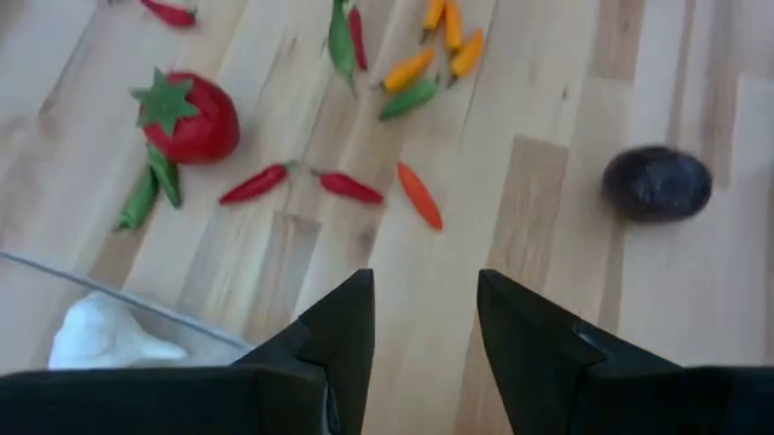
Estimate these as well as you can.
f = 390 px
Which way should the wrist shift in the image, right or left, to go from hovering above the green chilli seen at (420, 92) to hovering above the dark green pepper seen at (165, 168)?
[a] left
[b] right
[a]
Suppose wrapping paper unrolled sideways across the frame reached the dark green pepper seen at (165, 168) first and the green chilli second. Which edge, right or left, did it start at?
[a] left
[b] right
[a]
